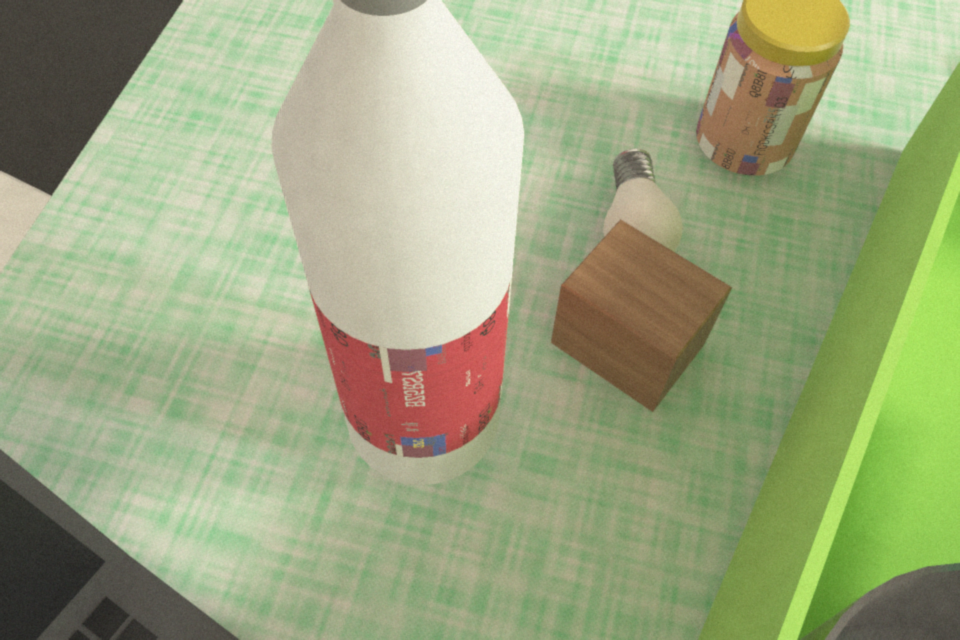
### Depth-wise, the block at (637,313) or pixel (728,166): which comes first?
the block at (637,313)

### In this picture, how far from the camera is the bulb at (642,200)?
~52.7 centimeters

### Verify: pixel (431,25) has smaller depth from the camera than the jar at (770,82). (yes/no)
yes

### Determine whether pixel (867,347) or pixel (267,382) is closer to the camera.
pixel (867,347)

### Is pixel (828,113) out past 120 centimeters from the camera? (yes/no)
no

### Distance, the block at (637,313) to pixel (867,347)?
~12.3 centimeters

